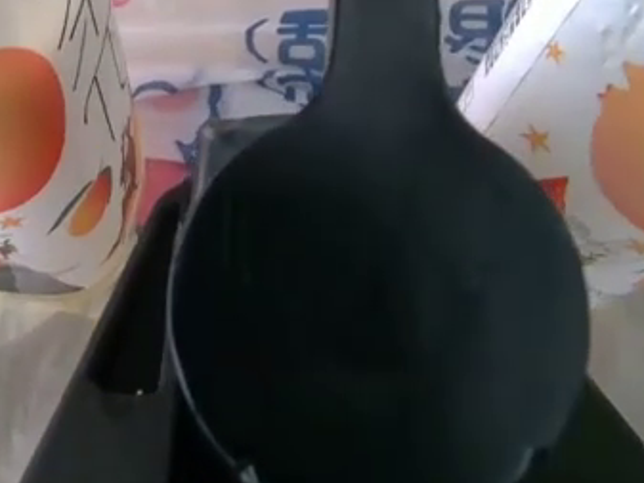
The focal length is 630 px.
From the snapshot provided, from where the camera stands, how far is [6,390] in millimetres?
165

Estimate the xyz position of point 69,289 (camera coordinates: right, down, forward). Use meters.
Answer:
(-0.069, 0.013, 0.163)

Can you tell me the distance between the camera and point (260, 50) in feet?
0.689

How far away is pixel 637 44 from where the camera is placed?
3.84 inches

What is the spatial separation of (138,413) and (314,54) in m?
0.164

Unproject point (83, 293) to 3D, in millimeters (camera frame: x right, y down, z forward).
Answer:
(-67, 15, 168)

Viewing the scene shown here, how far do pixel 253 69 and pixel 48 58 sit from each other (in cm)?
12.1

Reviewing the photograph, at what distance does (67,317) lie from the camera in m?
0.178

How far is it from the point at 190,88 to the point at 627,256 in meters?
0.136

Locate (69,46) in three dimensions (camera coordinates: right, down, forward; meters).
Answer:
(-0.042, -0.032, 0.098)

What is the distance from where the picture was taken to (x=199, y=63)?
204mm

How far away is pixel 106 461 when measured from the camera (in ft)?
0.233

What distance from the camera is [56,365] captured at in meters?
0.173

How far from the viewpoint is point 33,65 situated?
8.9 cm

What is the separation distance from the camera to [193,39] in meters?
0.203
